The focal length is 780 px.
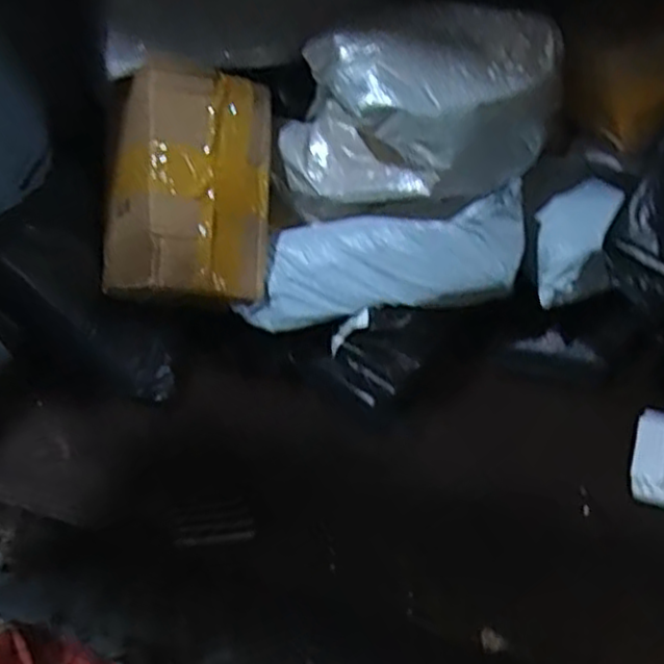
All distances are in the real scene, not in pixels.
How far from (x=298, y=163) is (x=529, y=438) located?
37.6 cm

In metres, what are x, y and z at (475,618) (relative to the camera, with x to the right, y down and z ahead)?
(0.129, 0.258, 0.704)

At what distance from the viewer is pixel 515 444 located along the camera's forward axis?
816 millimetres

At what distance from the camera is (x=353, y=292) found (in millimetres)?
786

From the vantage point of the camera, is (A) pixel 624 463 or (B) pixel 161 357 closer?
(A) pixel 624 463

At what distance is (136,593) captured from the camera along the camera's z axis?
676 millimetres

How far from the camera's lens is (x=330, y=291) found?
0.80m

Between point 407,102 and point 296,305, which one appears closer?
point 407,102

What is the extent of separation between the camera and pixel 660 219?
2.125ft

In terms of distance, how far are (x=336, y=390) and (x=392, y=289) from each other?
12.7cm

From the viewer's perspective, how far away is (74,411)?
0.86 m

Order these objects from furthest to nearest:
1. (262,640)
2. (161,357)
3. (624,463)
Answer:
(161,357)
(624,463)
(262,640)

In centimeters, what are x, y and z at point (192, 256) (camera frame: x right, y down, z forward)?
(-13.7, -7.4, 76.3)

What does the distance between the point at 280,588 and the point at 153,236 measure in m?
0.34

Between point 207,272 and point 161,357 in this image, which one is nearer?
point 207,272

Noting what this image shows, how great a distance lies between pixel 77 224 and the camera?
819mm

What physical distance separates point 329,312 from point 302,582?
0.870ft

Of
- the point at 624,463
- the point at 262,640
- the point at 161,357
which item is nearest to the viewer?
the point at 262,640

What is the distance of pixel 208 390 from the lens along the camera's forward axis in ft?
2.83

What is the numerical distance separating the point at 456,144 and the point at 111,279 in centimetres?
38.2

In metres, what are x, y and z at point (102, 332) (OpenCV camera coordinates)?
(-0.255, 0.000, 0.871)

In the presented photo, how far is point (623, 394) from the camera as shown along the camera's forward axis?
844 mm

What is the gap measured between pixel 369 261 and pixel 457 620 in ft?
1.16
